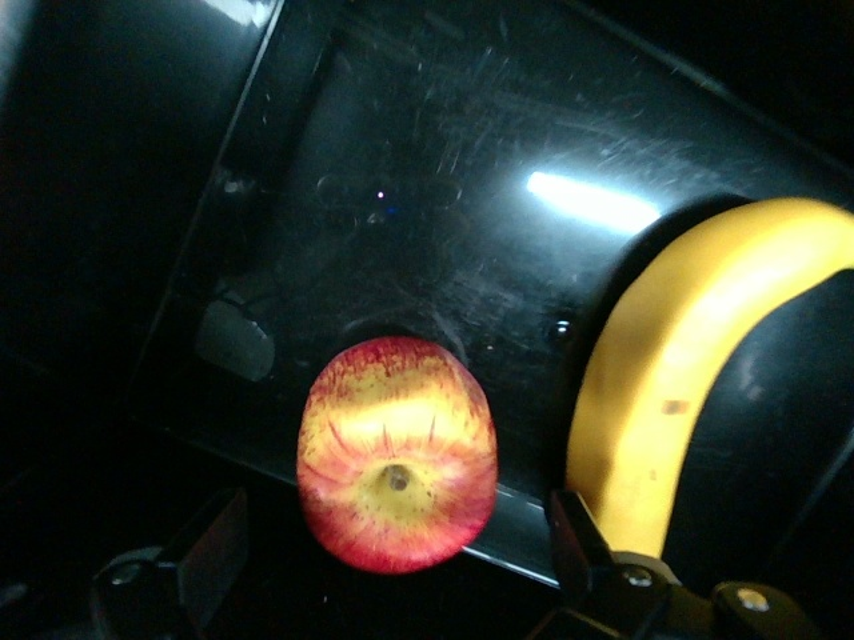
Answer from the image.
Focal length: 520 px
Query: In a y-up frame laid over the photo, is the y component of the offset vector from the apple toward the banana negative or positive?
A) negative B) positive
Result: B) positive
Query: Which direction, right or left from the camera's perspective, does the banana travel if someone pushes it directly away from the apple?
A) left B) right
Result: B) right
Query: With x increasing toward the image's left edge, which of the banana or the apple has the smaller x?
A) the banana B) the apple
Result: A) the banana
